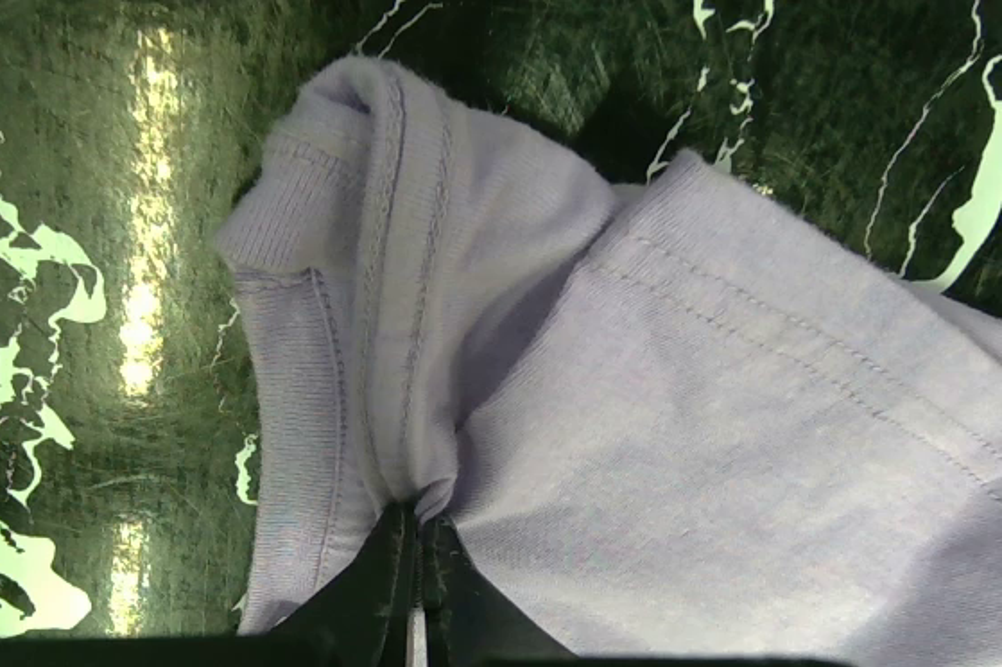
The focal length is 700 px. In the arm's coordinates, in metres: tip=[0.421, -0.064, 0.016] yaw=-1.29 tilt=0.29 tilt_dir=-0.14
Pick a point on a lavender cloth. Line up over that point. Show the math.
Lavender cloth: pixel (701, 434)
Where the gripper would land: (419, 512)
Offset right in the picture ≈ 0.054 m
Offset up in the picture ≈ 0.025 m
Picture right, in the arm's axes = (cos(yaw), sin(yaw)) = (cos(-1.29), sin(-1.29)) = (0.277, -0.961)
Picture up, in the arm's axes = (-sin(yaw), cos(yaw)) = (0.961, 0.277)
Move = offset right × picture right + offset up × picture up = 0.054 × (0.277, -0.961) + 0.025 × (0.961, 0.277) = (0.039, -0.045) m
New position = tip + move = (0.421, -0.064) + (0.039, -0.045) = (0.460, -0.109) m
Length of the move = √(0.039² + (-0.045)²) = 0.060 m
Lined up before moving (within 0.02 m)? 0.060 ≥ 0.02, so no
